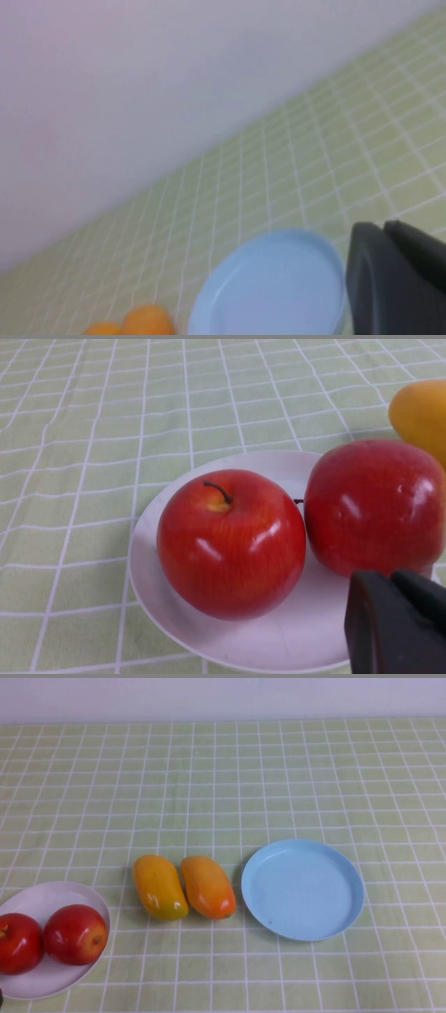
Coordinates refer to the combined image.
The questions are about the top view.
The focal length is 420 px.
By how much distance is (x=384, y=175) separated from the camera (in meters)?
0.487

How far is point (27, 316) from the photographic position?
0.871 m

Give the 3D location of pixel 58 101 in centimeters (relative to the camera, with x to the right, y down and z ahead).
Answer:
(-30.1, -13.9, 78.9)

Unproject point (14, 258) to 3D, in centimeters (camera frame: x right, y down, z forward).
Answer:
(-52.0, 20.6, 107.0)

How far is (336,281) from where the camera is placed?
420 mm

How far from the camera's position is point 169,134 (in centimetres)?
83.0

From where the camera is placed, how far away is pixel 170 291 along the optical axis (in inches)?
23.59

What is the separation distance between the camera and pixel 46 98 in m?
0.785

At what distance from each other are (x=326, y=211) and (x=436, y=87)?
21.9 cm

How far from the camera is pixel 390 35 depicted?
716 mm

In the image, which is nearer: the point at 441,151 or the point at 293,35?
the point at 441,151

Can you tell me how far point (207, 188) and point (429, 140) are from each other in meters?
0.388

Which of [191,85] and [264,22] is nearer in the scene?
[264,22]

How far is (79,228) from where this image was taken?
1.018m

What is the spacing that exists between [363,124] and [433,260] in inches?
20.88

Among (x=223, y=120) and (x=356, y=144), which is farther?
(x=223, y=120)

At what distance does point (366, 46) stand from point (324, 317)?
1.652ft
